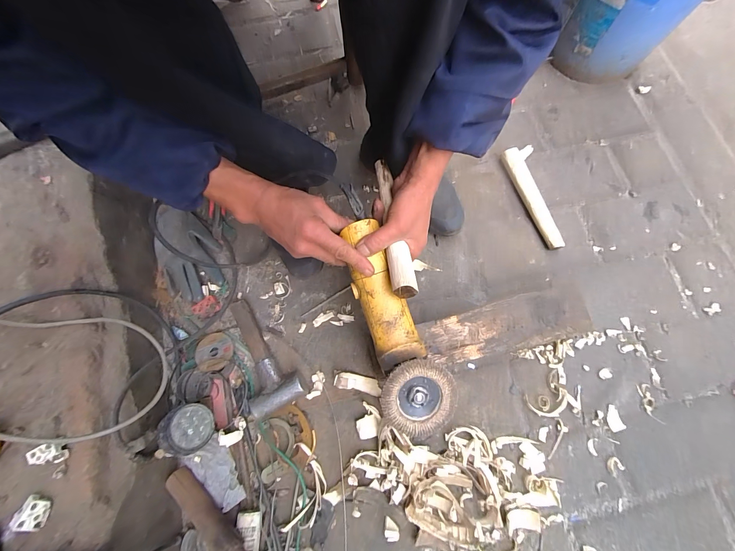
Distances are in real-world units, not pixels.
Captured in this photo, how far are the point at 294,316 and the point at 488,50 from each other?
472mm

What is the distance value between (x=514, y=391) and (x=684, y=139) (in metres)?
0.682

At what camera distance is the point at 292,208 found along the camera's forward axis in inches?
14.63

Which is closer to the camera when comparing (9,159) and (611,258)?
(9,159)

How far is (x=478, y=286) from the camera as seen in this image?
0.579m

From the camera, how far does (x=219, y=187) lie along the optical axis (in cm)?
36.2

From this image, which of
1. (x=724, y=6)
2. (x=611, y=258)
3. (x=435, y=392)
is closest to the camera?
(x=435, y=392)

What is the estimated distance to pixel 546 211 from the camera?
1.923ft

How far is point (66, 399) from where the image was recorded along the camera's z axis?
40.6cm

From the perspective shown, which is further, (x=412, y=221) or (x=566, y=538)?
(x=566, y=538)

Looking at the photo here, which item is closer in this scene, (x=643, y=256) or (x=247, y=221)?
(x=247, y=221)

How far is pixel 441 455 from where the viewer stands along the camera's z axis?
502 mm

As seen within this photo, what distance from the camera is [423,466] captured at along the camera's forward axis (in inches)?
19.30

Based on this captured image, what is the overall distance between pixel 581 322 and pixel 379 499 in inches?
16.65

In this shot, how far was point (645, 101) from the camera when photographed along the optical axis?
2.305 feet

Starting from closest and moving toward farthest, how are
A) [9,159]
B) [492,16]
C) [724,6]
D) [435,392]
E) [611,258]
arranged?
[492,16] → [435,392] → [9,159] → [611,258] → [724,6]

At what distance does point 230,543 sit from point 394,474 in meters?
0.243

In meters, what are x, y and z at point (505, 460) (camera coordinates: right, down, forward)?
(0.222, 0.297, 0.496)

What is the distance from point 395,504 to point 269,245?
0.486 meters

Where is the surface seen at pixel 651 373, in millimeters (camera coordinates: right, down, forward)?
(488, 169, 530)

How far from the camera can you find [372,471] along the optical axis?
1.620 feet

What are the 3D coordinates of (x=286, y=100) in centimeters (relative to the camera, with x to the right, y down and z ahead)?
(-18.2, -39.1, 68.8)

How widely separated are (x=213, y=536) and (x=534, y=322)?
56.0 cm
